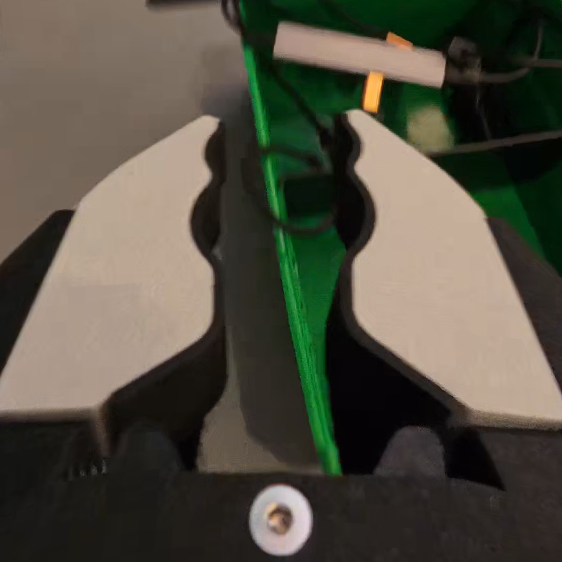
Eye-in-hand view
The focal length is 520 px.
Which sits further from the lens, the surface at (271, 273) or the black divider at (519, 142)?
The surface at (271, 273)
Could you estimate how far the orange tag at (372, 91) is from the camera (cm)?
29.1 cm
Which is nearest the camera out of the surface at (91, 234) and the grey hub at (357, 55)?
The surface at (91, 234)
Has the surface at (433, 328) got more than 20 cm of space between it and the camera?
No
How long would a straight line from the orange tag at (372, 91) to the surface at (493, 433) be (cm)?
26.1 cm
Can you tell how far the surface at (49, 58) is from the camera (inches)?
15.8 in
